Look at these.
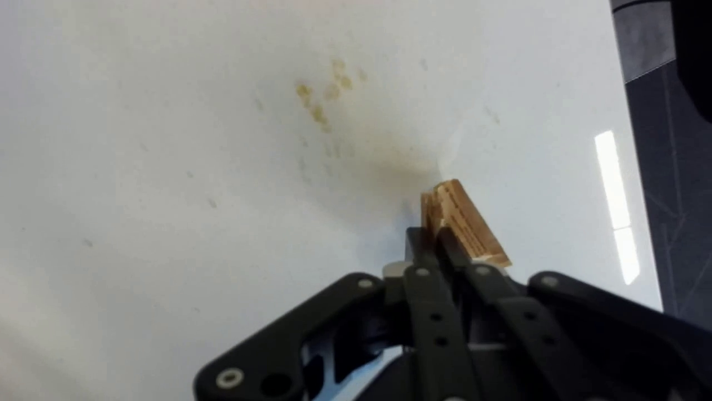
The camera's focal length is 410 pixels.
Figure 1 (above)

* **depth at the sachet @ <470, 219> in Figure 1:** 16 cm
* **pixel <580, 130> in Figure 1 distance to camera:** 17 cm
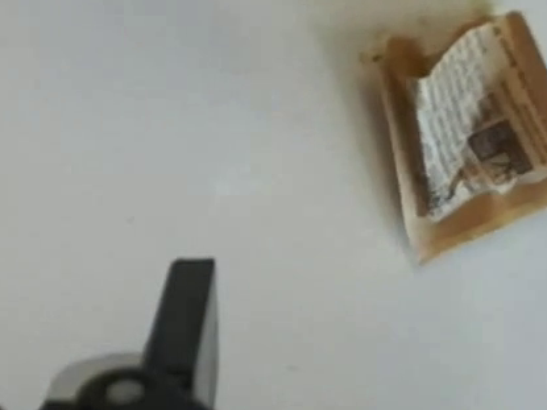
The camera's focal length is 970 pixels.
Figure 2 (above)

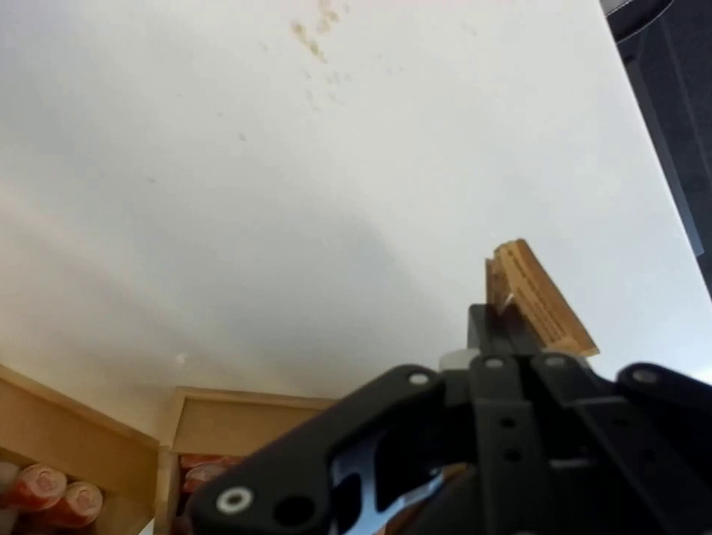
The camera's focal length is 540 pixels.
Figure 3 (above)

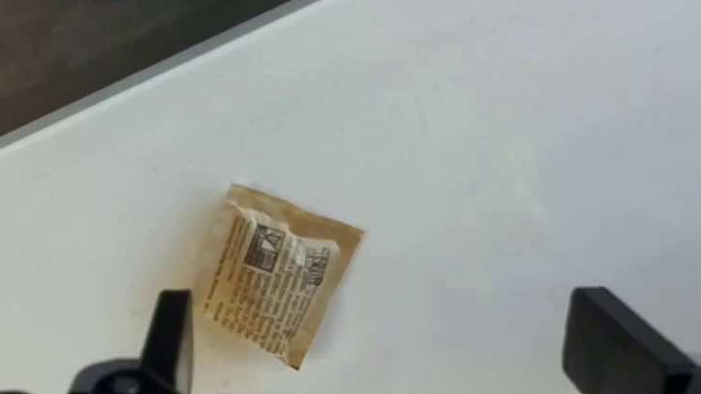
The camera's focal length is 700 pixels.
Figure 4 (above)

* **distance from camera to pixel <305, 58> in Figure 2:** 22 cm
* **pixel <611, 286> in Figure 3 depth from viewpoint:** 35 cm
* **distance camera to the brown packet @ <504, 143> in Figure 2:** 22 cm
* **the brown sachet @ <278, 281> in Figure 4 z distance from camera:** 24 cm
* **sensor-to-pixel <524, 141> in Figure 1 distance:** 17 cm
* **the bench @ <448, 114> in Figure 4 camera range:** 23 cm
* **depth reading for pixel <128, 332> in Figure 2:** 25 cm
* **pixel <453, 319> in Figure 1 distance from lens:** 10 cm
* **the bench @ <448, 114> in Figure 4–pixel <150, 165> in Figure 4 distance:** 10 cm
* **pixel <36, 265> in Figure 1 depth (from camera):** 18 cm
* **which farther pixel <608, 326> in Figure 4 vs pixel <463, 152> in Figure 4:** pixel <463, 152> in Figure 4
